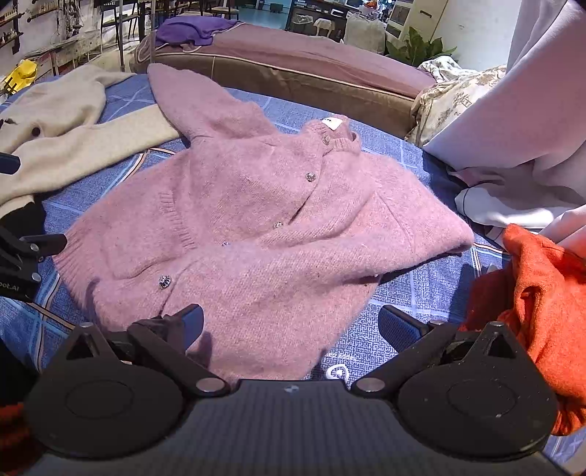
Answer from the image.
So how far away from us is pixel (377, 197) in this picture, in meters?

Close to 0.394 m.

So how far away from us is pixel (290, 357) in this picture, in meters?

Close to 0.245 m.

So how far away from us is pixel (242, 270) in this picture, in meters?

Close to 0.241 m.

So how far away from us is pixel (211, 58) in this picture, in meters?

Close to 0.810 m.

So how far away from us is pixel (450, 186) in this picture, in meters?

Close to 0.515 m.

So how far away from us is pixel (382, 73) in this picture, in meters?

Close to 0.959 m.

